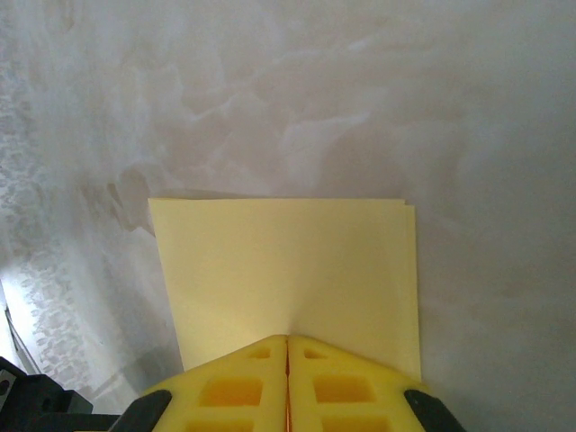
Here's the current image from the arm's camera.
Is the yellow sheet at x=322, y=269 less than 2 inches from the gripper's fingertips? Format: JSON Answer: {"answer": true}
